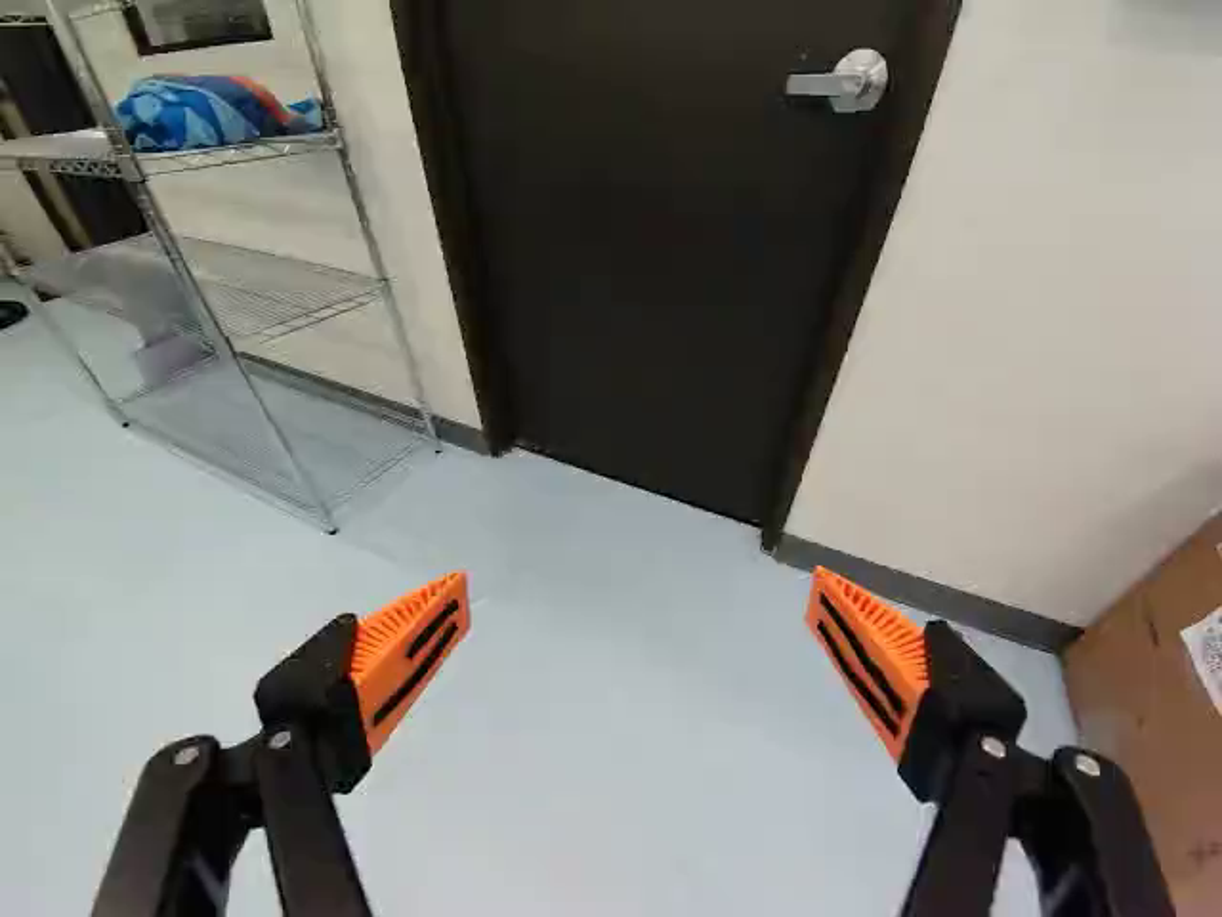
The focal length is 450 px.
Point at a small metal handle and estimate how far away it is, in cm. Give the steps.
Position in the image: (854, 86)
Edges: (787, 80), (886, 80)
Size in pixels = 886 - 787 = 99 px
Actual size: about 14.4 cm
Depth = focal length * actual size / size in pixels = 450 * 14.4 / 99 = 65.5 cm
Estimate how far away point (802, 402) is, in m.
1.003
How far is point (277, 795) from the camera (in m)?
0.091
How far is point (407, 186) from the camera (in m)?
1.057
